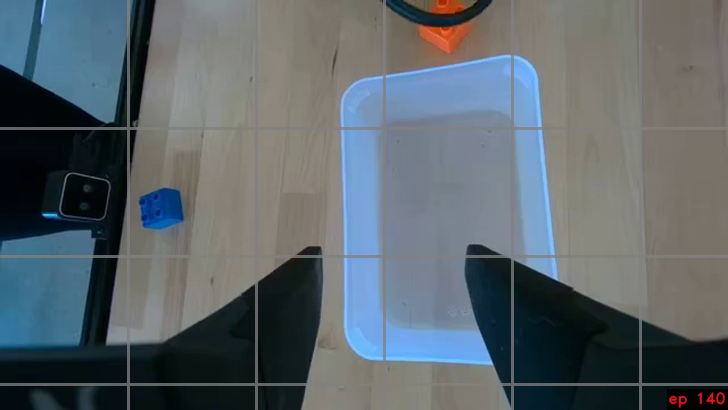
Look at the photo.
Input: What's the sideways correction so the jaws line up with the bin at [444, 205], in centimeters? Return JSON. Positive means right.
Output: {"right_cm": 5.2}
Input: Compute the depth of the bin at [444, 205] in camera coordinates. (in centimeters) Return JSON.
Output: {"answer_cm": 29.5}
